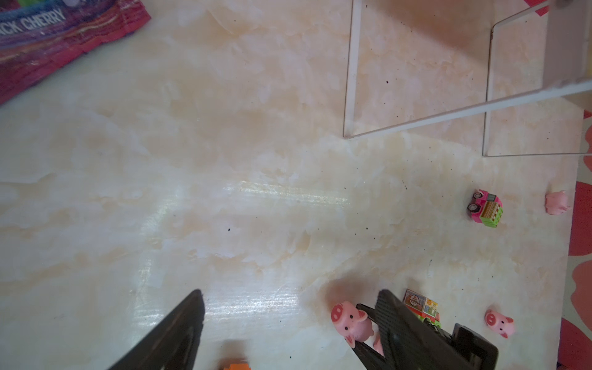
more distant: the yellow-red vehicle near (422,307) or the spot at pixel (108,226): yellow-red vehicle near (422,307)
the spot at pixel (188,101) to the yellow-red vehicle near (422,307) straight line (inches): 13.4
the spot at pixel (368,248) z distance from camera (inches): 10.1
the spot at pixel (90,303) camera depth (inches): 6.0
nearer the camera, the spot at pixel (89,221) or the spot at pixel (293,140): spot at pixel (89,221)
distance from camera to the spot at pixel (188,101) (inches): 6.9
